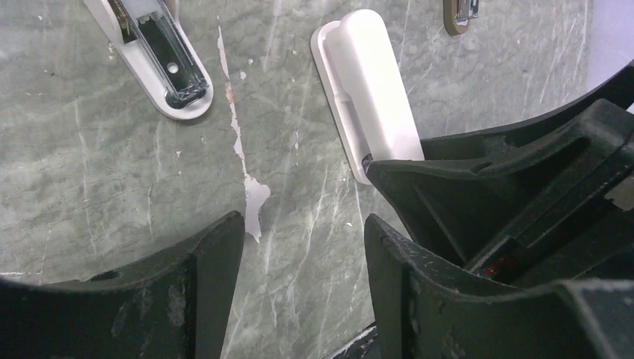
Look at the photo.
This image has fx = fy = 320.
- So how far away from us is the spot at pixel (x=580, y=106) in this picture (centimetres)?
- approximately 13.6 cm
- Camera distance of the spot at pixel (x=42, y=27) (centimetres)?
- approximately 12.0 cm
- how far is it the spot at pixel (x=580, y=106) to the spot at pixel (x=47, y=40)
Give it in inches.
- approximately 8.5 in
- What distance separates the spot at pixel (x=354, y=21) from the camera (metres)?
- approximately 0.168 m
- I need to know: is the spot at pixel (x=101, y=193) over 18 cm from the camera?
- nope
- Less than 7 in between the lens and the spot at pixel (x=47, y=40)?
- yep
